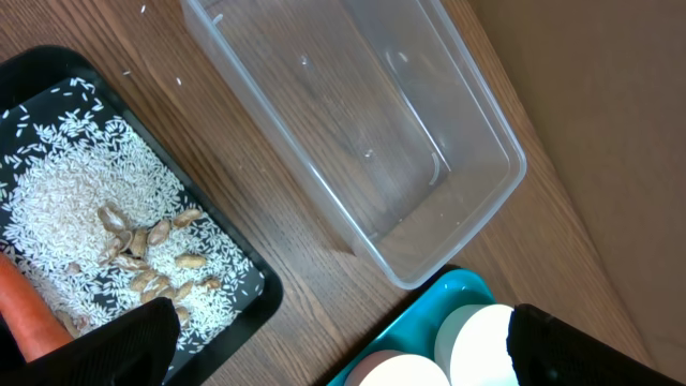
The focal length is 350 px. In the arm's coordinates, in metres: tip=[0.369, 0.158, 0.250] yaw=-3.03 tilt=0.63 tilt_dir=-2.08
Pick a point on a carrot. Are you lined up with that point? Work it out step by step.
Carrot: at (41, 336)
Spot straight below the gripper: (237, 239)
Offset right in the picture ≈ -0.139 m
Offset up in the picture ≈ -0.065 m
Picture right, in the arm's axes = (cos(yaw), sin(yaw)) = (cos(-3.03), sin(-3.03)) = (-0.994, -0.111)
Picture up, in the arm's axes = (-sin(yaw), cos(yaw)) = (0.111, -0.994)
Move = offset right * picture right + offset up * picture up = -0.139 * (-0.994, -0.111) + (-0.065) * (0.111, -0.994) = (0.131, 0.080) m
Goal = tip + move = (0.369, 0.158) + (0.131, 0.080) = (0.500, 0.238) m
Length of the move = sqrt(0.131^2 + 0.080^2) = 0.153 m
Lined up (within 0.02 m)? 0.153 >= 0.02, so no
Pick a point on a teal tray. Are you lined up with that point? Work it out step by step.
Teal tray: at (458, 290)
Spot straight below the gripper: (237, 239)
Offset right in the picture ≈ 0.259 m
Offset up in the picture ≈ -0.067 m
Picture right, in the arm's axes = (cos(yaw), sin(yaw)) = (cos(-3.03), sin(-3.03)) = (-0.994, -0.111)
Picture up, in the arm's axes = (-sin(yaw), cos(yaw)) = (0.111, -0.994)
Move = offset right * picture right + offset up * picture up = 0.259 * (-0.994, -0.111) + (-0.067) * (0.111, -0.994) = (-0.265, 0.038) m
Goal = tip + move = (0.369, 0.158) + (-0.265, 0.038) = (0.104, 0.196) m
Length of the move = sqrt((-0.265)^2 + 0.038^2) = 0.268 m
Lined up (within 0.02 m)? 0.268 >= 0.02, so no
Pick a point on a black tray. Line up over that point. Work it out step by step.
Black tray: at (46, 64)
Spot straight below the gripper: (237, 239)
Offset right in the picture ≈ -0.145 m
Offset up in the picture ≈ 0.135 m
Picture right, in the arm's axes = (cos(yaw), sin(yaw)) = (cos(-3.03), sin(-3.03)) = (-0.994, -0.111)
Picture up, in the arm's axes = (-sin(yaw), cos(yaw)) = (0.111, -0.994)
Move = offset right * picture right + offset up * picture up = -0.145 * (-0.994, -0.111) + 0.135 * (0.111, -0.994) = (0.159, -0.118) m
Goal = tip + move = (0.369, 0.158) + (0.159, -0.118) = (0.528, 0.040) m
Length of the move = sqrt(0.159^2 + (-0.118)^2) = 0.198 m
Lined up to begin with (within 0.02 m)? 0.198 >= 0.02, so no
